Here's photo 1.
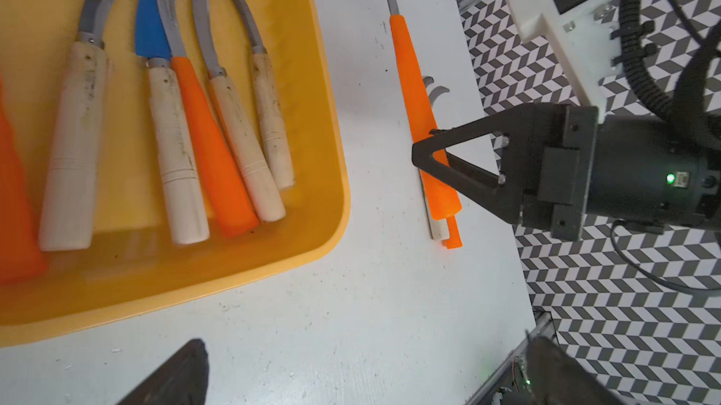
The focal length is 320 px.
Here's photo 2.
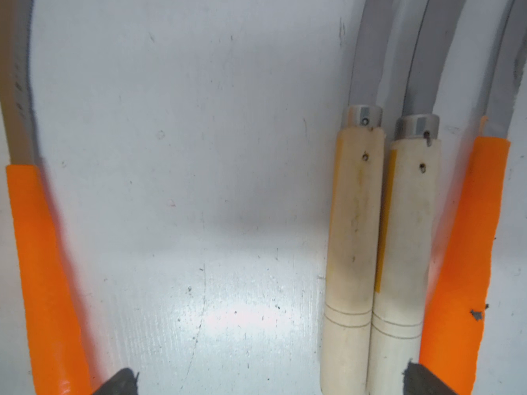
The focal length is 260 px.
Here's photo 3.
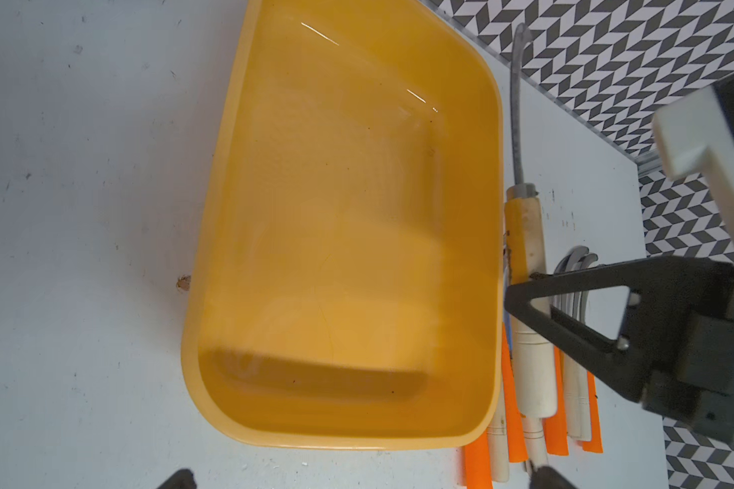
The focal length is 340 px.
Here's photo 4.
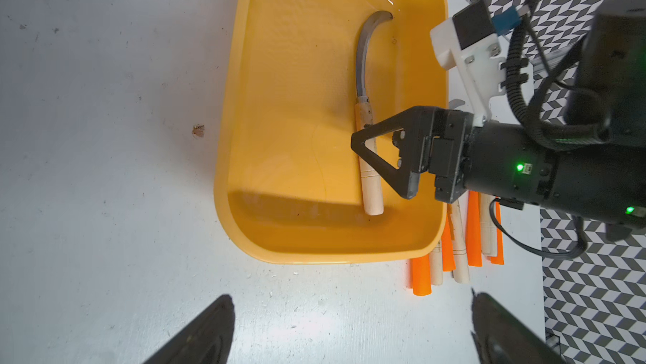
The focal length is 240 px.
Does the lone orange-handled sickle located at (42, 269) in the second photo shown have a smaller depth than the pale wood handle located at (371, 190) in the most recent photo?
yes
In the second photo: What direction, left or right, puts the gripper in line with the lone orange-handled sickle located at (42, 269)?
left
